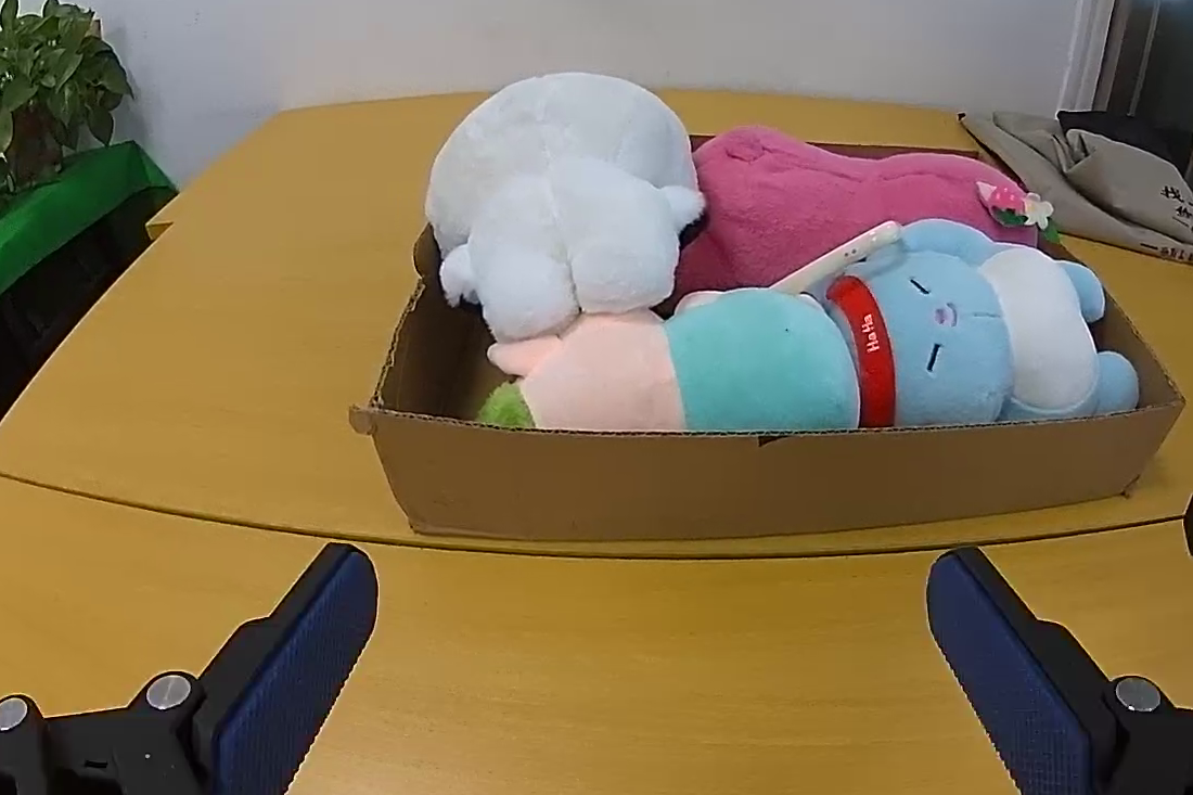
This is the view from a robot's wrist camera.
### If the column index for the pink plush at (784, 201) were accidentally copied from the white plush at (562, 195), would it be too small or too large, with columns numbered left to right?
too small

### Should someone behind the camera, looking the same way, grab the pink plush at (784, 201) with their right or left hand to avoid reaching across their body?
right

